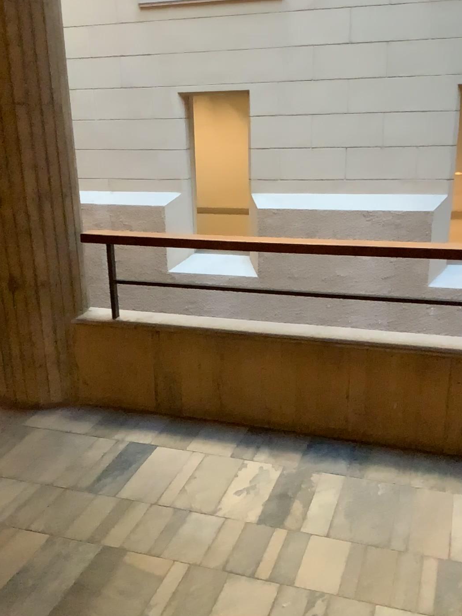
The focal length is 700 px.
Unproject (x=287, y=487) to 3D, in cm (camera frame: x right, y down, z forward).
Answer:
(24, 75, 293)

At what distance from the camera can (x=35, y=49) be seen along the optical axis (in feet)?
10.7

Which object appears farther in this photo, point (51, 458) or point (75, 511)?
point (51, 458)

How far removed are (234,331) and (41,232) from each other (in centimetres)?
107

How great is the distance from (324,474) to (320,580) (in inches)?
27.9

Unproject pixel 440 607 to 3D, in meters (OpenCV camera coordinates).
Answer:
(0.66, 0.95, 2.23)

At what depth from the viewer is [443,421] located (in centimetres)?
317

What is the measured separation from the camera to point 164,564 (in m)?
2.45

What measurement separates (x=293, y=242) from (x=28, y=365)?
154 cm

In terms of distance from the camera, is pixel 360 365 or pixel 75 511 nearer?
pixel 75 511

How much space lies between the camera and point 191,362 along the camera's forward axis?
351cm

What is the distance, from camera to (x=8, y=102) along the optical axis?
3.23m

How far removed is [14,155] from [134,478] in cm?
159

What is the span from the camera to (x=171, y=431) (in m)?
3.44

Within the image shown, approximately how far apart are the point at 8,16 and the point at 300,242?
1.63m

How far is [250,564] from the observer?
96.4 inches

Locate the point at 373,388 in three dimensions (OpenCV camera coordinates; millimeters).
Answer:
(654, 369, 3245)

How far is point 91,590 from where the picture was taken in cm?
232

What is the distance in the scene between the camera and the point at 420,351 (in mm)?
3128

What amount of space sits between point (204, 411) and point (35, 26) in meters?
1.98
